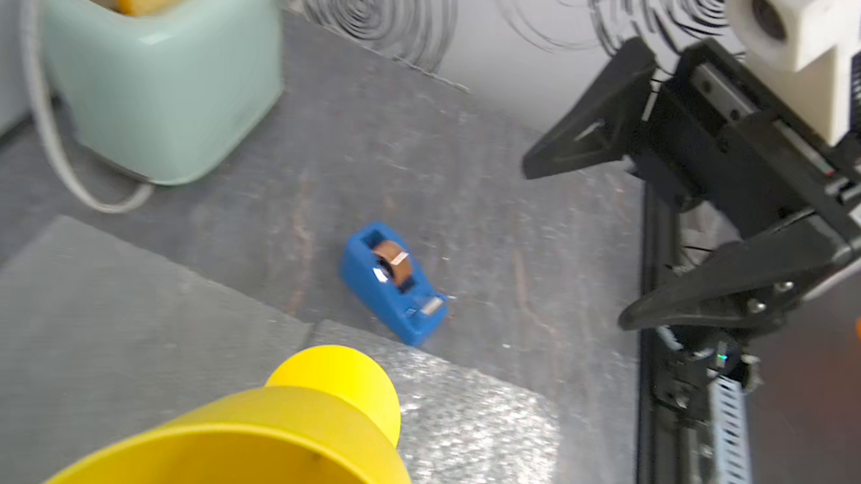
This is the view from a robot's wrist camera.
[request] distance from camera to the mint-green toaster? (in millimeters) Answer in a sentence.
[reply] The mint-green toaster lies at roughly 367mm from the camera.
[request] open gripper how much for the blue tape dispenser? (in millimeters) Answer in a sentence.
[reply] Width-wise, the blue tape dispenser comes in at 64mm.
[request] From end to end, how long is the blue tape dispenser? (in millimeters) Answer in a sentence.
[reply] At its longest, the blue tape dispenser measures roughly 118mm.
[request] Depth estimate for the blue tape dispenser, please. (in millimeters) Answer in a sentence.
[reply] The blue tape dispenser appears at a camera distance of 423mm.
[request] What is the depth value of the bubble wrap? (in millimeters) Answer in a sentence.
[reply] The estimated depth of the bubble wrap from the camera is 411mm.
